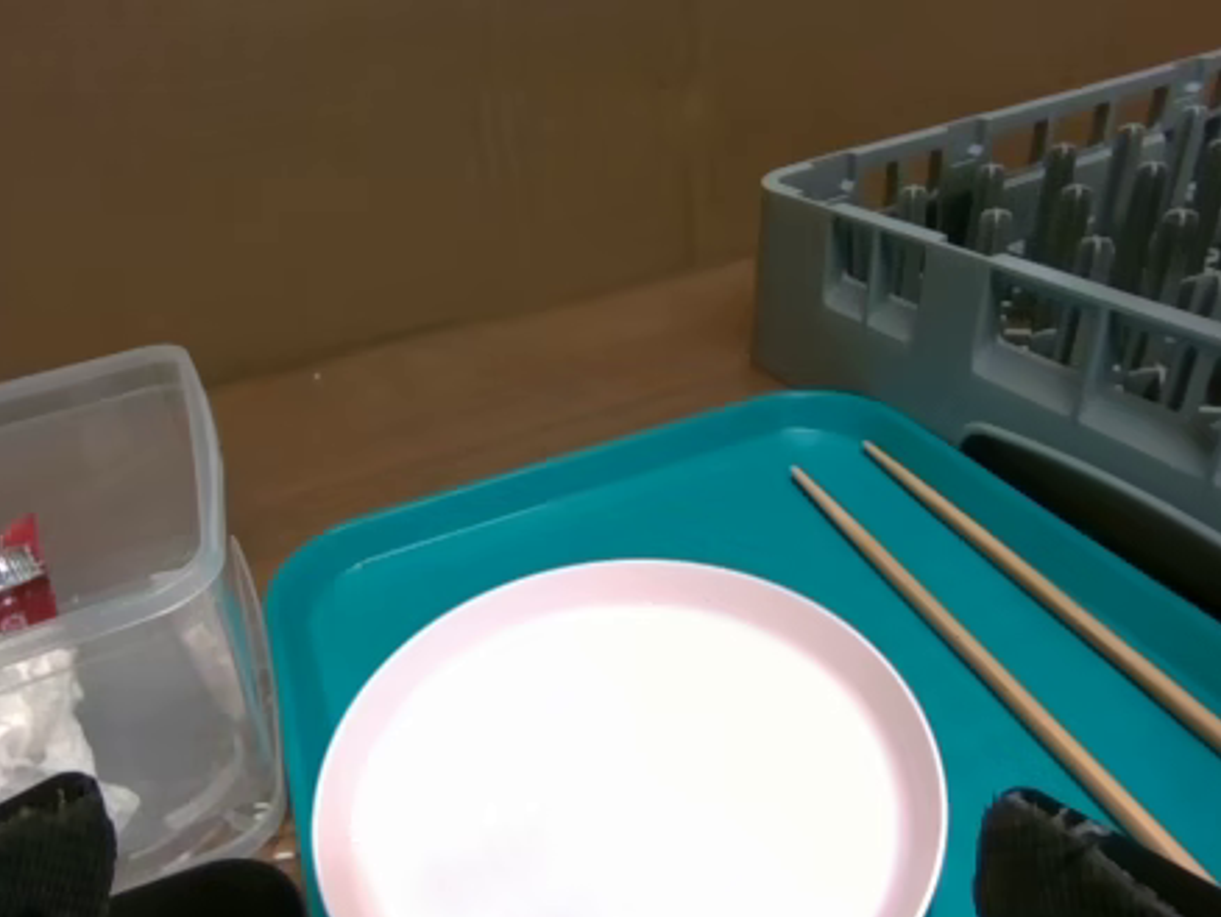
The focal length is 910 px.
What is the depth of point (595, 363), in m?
0.552
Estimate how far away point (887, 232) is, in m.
0.404
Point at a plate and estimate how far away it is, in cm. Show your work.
Location: (631, 818)
Opposite edges: (319, 781), (943, 781)
Apparent span = 943 - 319 = 624 px
True span: about 18.5 cm
Depth = focal length * true span / apparent span = 910 * 18.5 / 624 = 27.0 cm
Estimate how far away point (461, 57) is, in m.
0.538
